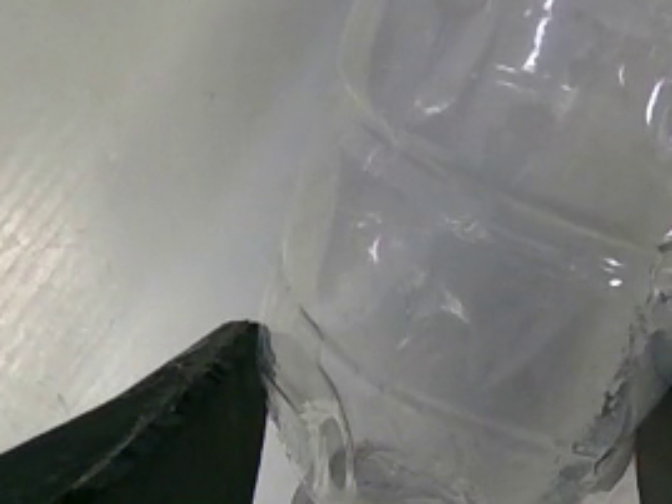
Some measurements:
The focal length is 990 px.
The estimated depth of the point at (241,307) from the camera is 11.4in.
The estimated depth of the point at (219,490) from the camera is 5.0in.
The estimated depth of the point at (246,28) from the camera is 11.1in.
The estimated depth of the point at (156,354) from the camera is 11.3in.
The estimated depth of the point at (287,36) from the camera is 11.2in.
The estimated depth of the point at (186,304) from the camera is 11.3in.
